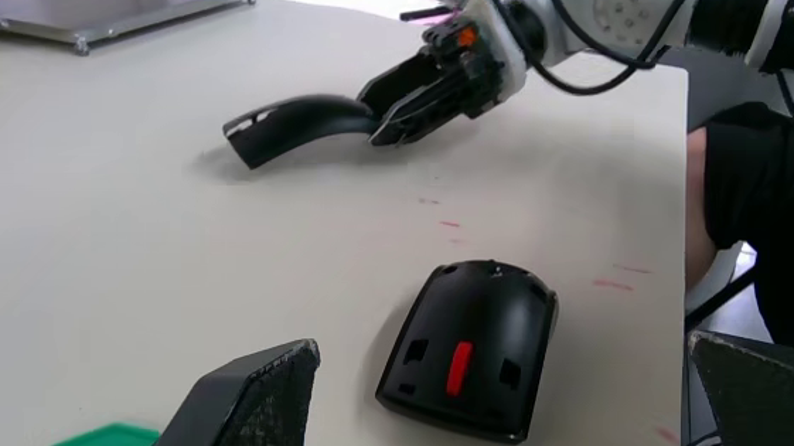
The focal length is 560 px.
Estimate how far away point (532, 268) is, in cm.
29.7
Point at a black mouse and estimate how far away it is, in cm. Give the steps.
Pixel: (470, 349)
Edge pixels: (402, 327), (543, 363)
Size in pixels = sqrt((543 - 402)^2 + (363 - 327)^2) = 146 px
Actual size ≈ 5.7 cm
Depth = focal length * actual size / size in pixels = 560 * 5.7 / 146 = 21.9 cm
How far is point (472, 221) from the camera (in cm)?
32.9
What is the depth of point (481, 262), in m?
0.248
